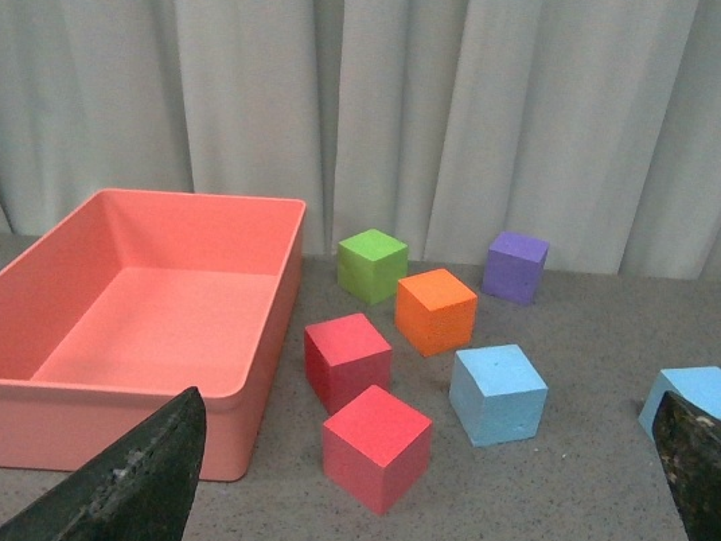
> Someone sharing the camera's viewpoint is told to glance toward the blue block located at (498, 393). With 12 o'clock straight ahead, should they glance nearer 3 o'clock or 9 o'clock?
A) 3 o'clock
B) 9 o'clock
A
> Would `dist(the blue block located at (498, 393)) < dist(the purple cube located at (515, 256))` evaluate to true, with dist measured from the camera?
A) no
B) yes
B
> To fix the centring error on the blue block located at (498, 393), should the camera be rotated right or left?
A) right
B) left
A
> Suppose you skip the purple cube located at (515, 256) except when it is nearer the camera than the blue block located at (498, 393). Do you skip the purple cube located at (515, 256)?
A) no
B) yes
B
